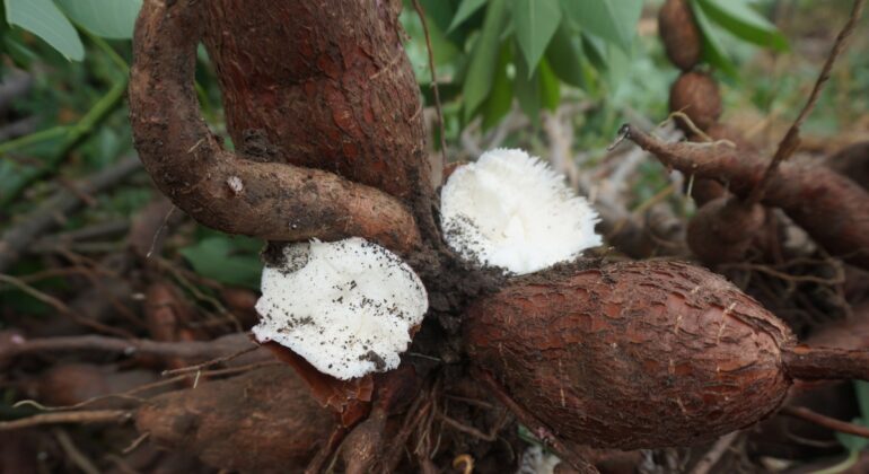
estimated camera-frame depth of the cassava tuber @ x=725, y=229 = 47 cm.
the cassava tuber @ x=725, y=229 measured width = 4 cm.
